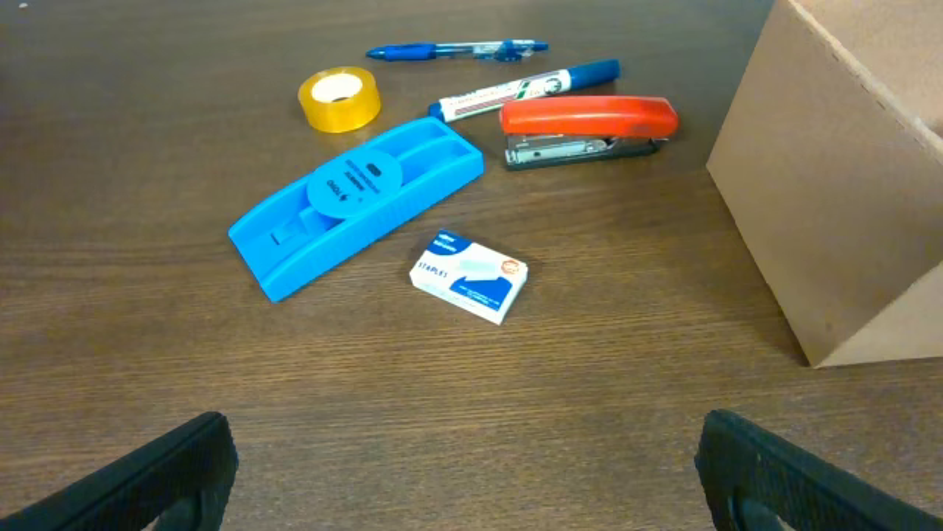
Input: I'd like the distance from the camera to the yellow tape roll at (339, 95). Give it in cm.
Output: about 33.8 centimeters
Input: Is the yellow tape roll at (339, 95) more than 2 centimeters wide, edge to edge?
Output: yes
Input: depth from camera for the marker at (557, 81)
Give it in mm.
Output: about 329 millimeters
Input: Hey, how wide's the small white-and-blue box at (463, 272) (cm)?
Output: about 3.2 centimeters
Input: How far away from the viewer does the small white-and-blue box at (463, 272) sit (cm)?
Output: about 23.5 centimeters
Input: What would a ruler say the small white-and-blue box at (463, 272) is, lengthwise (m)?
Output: about 0.052 meters
